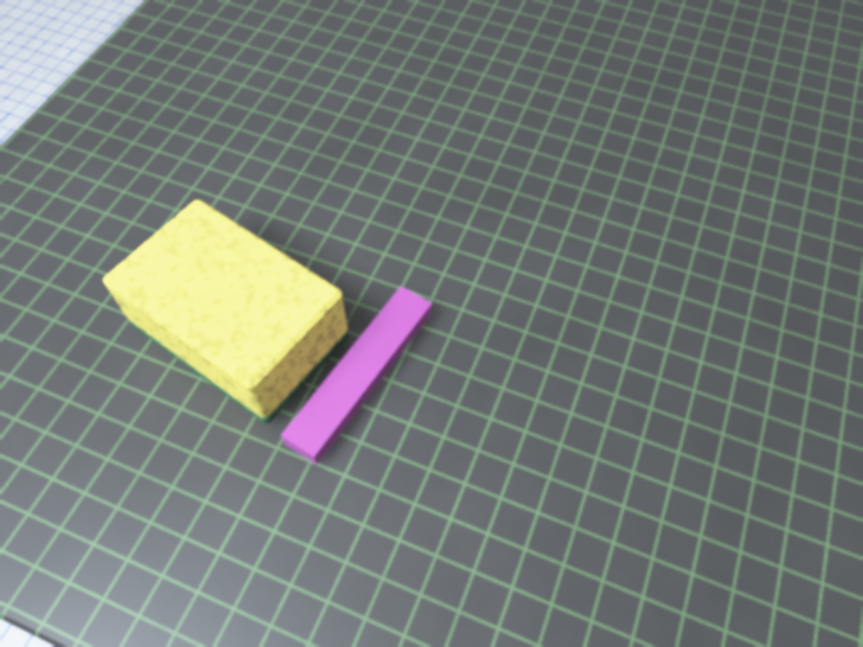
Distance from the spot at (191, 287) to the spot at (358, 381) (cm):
9 cm
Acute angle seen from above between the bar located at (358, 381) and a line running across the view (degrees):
57 deg
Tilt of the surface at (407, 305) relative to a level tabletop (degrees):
0 deg
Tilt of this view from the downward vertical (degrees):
31 deg
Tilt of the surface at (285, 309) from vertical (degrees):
90 deg
